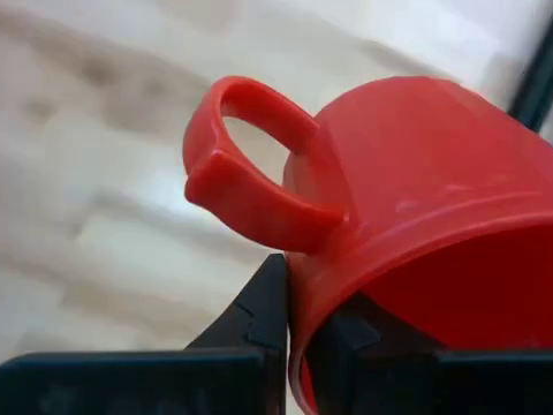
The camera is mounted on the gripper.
Q1. Tell me: point <244, 206> or point <196, 250>, which is nearer the camera?
A1. point <244, 206>

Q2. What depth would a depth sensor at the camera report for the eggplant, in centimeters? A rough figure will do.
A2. not in frame

Q3. What is the true 3D distance from point <364, 140> to point <154, 91>, in centimeters? A rough figure will do.
A3. 21

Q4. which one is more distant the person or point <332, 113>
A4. person not found

